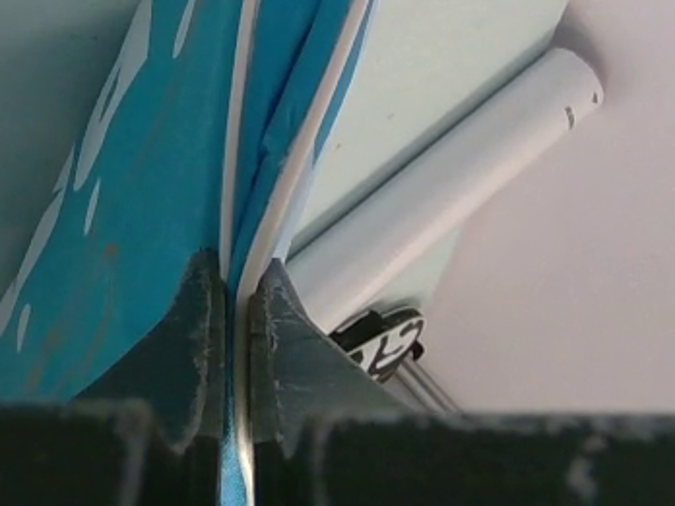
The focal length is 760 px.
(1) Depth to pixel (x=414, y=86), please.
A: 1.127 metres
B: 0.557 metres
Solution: B: 0.557 metres
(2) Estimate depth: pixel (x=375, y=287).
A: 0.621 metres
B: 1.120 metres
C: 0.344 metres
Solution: A: 0.621 metres
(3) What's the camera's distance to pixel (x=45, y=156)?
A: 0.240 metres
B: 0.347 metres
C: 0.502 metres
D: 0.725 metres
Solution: B: 0.347 metres
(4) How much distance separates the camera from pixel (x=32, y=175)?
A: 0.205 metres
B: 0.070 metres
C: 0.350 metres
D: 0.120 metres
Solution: C: 0.350 metres
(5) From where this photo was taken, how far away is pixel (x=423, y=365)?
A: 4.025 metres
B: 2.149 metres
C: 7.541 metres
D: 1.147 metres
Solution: D: 1.147 metres
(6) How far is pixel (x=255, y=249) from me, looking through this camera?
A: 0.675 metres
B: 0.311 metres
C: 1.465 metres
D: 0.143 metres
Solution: D: 0.143 metres
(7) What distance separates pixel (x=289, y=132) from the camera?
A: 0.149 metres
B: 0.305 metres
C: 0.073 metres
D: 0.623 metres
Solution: A: 0.149 metres
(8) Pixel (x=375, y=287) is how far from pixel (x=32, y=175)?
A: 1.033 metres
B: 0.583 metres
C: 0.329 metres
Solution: C: 0.329 metres
